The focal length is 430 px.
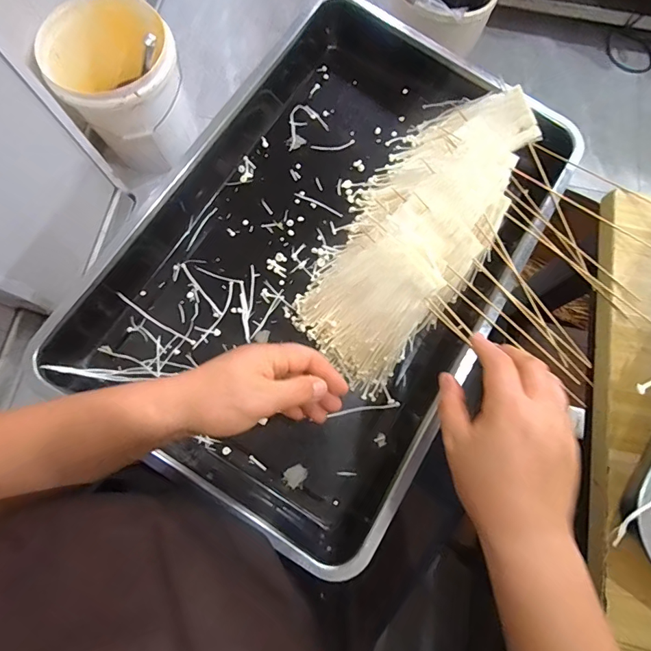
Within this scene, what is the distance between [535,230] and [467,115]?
0.178m

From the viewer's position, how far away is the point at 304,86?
0.571m

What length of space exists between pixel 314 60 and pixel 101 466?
56.0cm

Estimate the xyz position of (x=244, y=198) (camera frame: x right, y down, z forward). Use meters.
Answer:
(-0.104, -0.164, 0.542)

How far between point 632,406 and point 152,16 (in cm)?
123.5

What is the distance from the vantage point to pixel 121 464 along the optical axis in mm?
346

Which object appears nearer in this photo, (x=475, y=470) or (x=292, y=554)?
(x=475, y=470)

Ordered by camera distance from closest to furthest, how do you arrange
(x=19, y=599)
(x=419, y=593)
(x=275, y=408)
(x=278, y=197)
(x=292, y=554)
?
(x=19, y=599) < (x=275, y=408) < (x=292, y=554) < (x=278, y=197) < (x=419, y=593)

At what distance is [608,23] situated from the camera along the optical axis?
1290mm

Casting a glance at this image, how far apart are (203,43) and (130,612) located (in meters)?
1.689

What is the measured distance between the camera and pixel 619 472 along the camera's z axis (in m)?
0.403

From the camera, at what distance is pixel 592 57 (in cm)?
137.8

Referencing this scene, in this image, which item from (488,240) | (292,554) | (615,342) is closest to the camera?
(292,554)

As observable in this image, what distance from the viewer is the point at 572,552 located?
272 millimetres

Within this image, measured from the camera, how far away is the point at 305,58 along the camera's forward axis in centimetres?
57.5

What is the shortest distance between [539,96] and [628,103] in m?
0.313

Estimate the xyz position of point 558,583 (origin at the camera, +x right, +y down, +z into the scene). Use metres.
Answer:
(0.141, 0.156, 0.261)

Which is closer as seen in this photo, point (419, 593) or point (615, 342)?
point (615, 342)

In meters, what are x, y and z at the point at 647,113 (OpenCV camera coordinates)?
(1.066, -0.701, 1.348)

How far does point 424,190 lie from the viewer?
0.488m

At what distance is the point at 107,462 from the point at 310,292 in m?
0.267

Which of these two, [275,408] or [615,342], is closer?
[275,408]

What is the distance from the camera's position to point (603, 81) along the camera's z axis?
1.356 m
